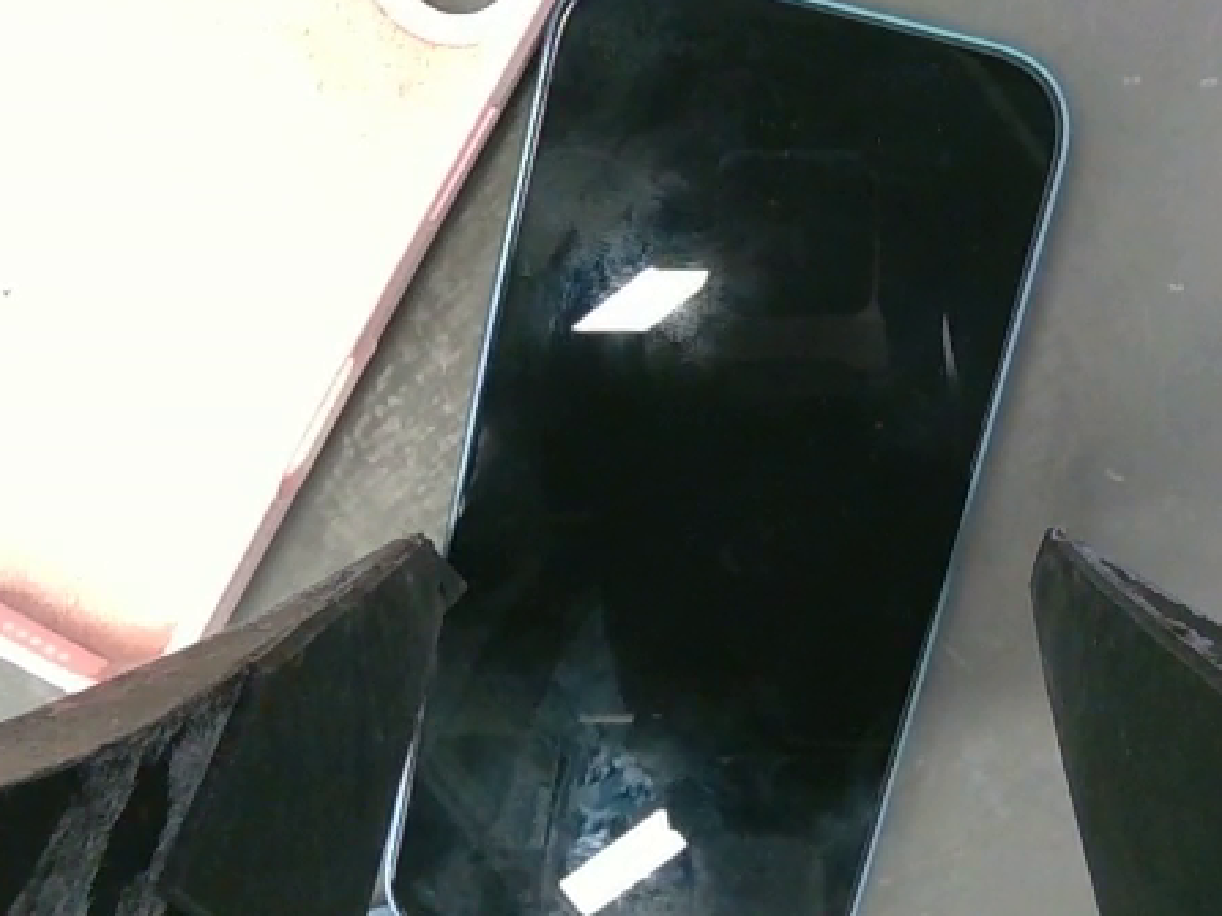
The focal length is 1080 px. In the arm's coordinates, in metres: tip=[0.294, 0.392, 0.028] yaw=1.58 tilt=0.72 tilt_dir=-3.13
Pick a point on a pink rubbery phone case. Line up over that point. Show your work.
Pink rubbery phone case: at (189, 127)
Spot straight below the gripper: (736, 548)
Offset right in the image ≈ -0.075 m
Offset up in the image ≈ 0.059 m
Image right, in the arm's axes = (cos(yaw), sin(yaw)) = (cos(1.58), sin(1.58)) = (-0.009, 1.000)
Image up, in the arm's axes = (-sin(yaw), cos(yaw)) = (-1.000, -0.009)
Move = offset right × image right + offset up × image up = -0.075 × (-0.009, 1.000) + 0.059 × (-1.000, -0.009) = (-0.058, -0.076) m
Goal = tip + move = (0.294, 0.392) + (-0.058, -0.076) = (0.236, 0.316) m
Length of the move = √((-0.058)² + (-0.076)²) = 0.096 m
Lined up before the move (within 0.02 m)? 0.096 ≥ 0.02, so no
